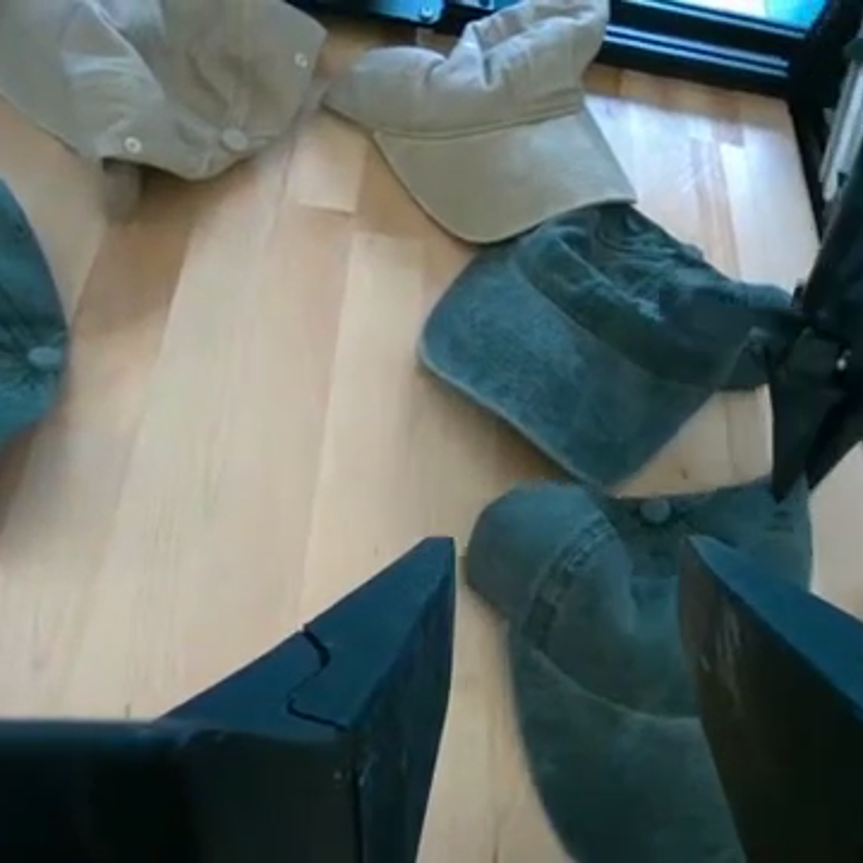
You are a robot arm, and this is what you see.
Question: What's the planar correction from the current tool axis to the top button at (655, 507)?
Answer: 7.5cm right / 12.0cm down.

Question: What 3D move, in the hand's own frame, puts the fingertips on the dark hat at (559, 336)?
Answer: 2.5cm right / 3.8cm down / 32.7cm forward.

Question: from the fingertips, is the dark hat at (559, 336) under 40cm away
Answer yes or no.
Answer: Yes.

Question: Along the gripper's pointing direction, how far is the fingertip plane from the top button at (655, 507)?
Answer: 28.1cm.

